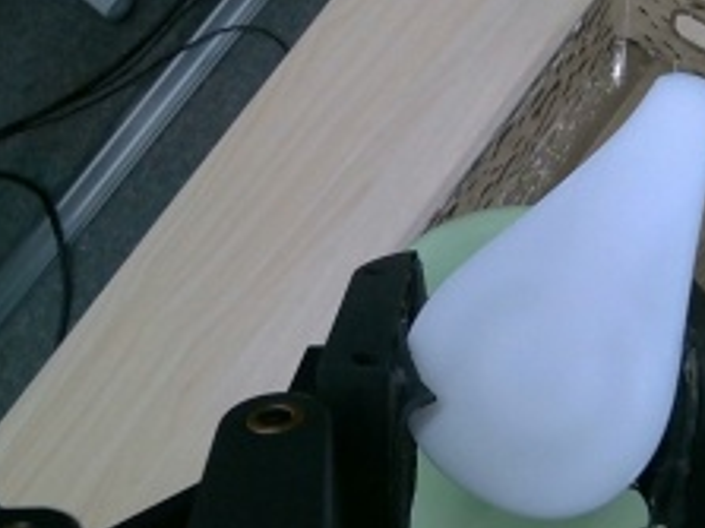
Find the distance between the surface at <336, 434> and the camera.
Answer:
7.9 centimeters
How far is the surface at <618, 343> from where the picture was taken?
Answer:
8.0 centimeters
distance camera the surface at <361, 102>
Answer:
48.1 centimeters
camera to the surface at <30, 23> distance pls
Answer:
144.8 centimeters
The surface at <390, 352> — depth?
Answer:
8.1 centimeters
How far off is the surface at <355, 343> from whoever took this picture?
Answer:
8.4 centimeters
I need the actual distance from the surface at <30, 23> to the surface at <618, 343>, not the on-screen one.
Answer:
158.9 centimeters
